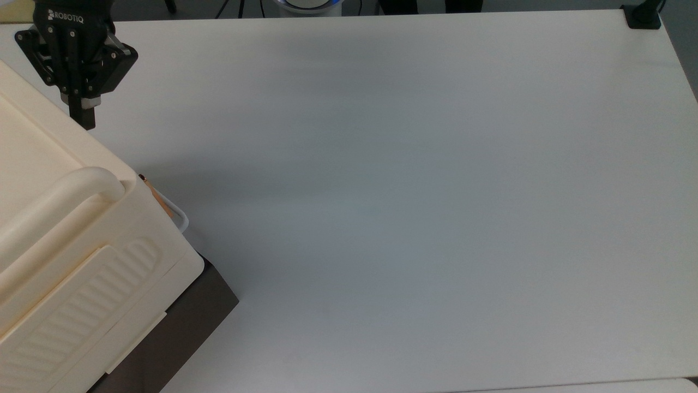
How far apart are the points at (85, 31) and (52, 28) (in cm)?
3.3
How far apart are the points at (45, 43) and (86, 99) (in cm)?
6.9
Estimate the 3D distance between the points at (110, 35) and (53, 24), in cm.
5.5
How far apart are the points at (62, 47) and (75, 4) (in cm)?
5.7
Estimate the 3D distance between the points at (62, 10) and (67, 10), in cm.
0.6
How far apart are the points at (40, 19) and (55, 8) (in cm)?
2.4
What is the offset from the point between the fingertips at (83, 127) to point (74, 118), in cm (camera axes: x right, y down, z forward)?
-0.2, -0.8, -1.4
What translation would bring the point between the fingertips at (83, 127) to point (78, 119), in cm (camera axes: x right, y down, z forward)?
0.4, -0.6, -1.6
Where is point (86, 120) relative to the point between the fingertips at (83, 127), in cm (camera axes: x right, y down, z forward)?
1.1, -0.6, -1.3
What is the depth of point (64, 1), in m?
0.437
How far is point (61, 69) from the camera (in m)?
0.483
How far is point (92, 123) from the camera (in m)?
0.516
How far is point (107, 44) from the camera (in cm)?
47.2
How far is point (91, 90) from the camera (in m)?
0.486
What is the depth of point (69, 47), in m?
0.470
